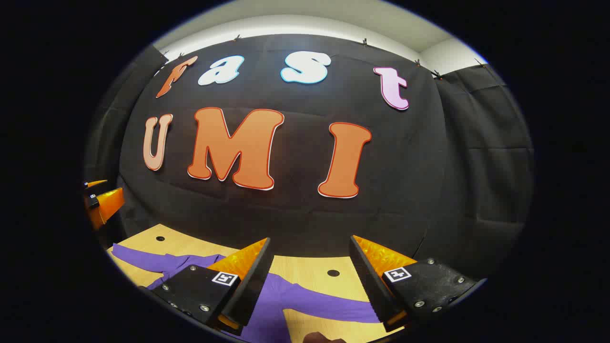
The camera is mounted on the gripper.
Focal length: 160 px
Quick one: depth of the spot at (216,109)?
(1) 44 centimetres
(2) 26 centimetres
1
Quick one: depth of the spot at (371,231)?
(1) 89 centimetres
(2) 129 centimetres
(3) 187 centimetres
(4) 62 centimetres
4
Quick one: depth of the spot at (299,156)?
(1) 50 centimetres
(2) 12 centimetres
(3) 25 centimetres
1
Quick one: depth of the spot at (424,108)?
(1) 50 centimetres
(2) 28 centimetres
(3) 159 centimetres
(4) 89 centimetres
1
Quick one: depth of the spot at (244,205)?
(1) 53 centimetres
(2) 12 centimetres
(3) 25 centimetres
1
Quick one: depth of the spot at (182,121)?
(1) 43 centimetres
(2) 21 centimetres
1
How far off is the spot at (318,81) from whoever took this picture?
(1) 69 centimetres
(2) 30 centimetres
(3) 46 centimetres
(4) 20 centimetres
3
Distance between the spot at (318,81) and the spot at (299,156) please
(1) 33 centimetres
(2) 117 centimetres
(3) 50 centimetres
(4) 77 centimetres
1
